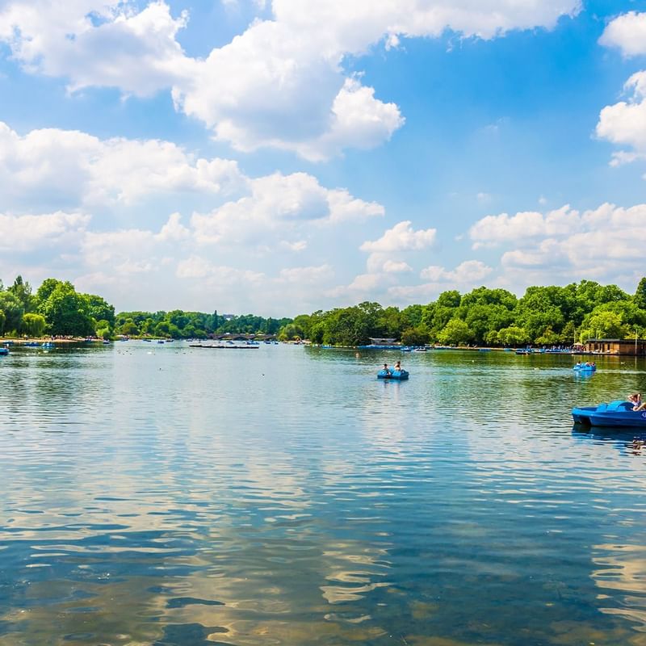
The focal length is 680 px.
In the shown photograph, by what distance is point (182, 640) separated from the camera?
41.4ft

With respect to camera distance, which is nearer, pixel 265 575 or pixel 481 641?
pixel 481 641

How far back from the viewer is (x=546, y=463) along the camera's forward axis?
32375mm

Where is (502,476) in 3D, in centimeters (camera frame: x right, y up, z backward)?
(765, -651, -2888)

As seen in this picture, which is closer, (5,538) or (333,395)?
(5,538)

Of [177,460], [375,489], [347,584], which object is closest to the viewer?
[347,584]

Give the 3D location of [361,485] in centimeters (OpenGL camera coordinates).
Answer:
(148, -629, -2622)

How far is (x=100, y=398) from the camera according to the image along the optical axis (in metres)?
60.5

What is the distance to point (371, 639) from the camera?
1277cm

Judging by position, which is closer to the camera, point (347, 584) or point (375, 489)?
point (347, 584)

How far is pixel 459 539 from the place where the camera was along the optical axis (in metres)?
19.2

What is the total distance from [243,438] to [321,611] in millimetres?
25151

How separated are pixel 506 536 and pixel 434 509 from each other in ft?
11.2

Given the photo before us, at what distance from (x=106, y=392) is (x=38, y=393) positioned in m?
6.21

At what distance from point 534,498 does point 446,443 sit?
1315 centimetres

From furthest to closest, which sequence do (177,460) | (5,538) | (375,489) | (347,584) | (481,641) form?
(177,460), (375,489), (5,538), (347,584), (481,641)

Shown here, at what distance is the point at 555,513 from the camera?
22.5 metres

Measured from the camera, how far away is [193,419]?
1863 inches

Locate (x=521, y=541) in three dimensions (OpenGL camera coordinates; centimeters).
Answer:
(560, -617, -1917)

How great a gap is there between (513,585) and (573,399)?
57.6 meters

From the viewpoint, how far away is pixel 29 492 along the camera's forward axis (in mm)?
24391

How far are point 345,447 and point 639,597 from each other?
70.8ft

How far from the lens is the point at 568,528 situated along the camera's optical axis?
2073 centimetres
